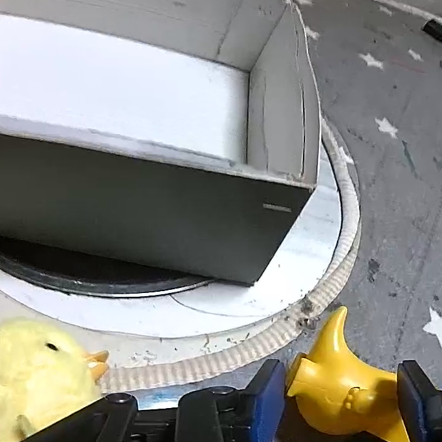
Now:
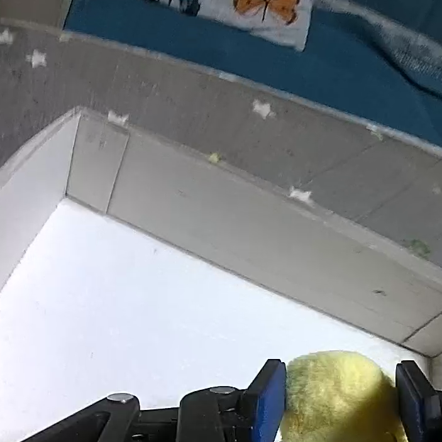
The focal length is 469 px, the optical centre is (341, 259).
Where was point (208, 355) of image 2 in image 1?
[31, 69]
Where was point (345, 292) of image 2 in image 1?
[150, 12]
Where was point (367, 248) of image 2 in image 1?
out of view
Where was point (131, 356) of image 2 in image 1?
out of view
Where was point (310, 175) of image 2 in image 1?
out of view
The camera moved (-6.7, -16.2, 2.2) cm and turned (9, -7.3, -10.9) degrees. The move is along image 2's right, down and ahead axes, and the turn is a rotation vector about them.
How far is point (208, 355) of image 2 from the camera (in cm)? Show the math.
In image 1: (31, 69)
Lens distortion: too large to triangulate
Depth ≈ 24.1 cm
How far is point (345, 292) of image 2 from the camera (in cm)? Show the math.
In image 1: (150, 12)
Lens distortion: too large to triangulate
Depth ≈ 28.3 cm
